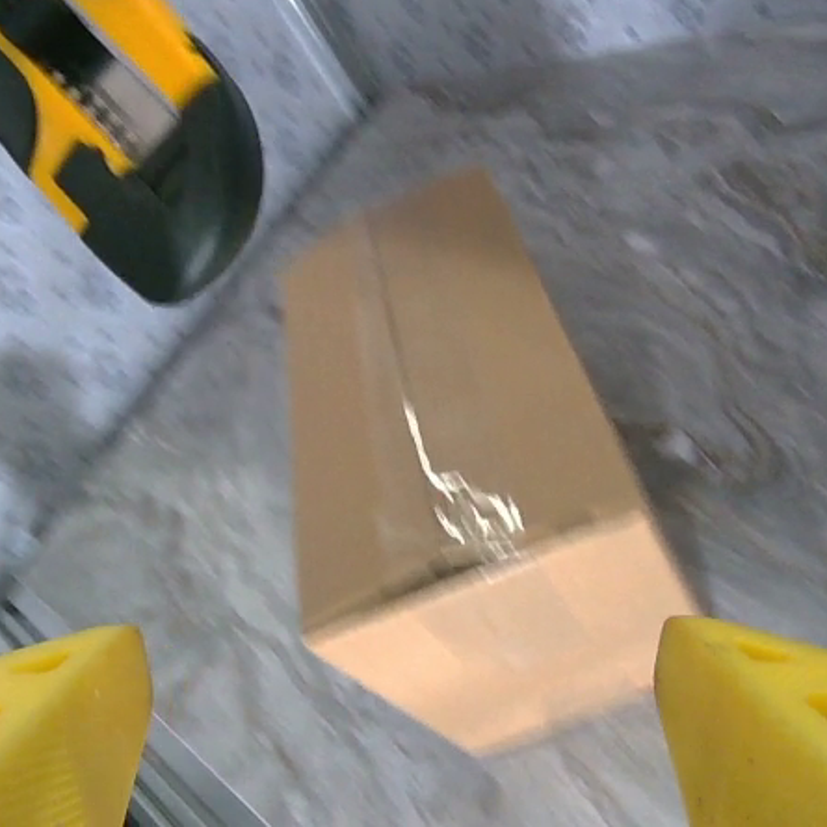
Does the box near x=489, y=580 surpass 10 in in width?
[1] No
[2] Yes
[1] No
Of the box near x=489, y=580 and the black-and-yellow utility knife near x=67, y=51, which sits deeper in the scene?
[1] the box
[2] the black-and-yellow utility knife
[1] the box
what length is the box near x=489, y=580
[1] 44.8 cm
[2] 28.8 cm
[2] 28.8 cm
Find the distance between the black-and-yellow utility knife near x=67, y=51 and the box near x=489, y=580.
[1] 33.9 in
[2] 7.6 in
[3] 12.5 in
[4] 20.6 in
[2] 7.6 in
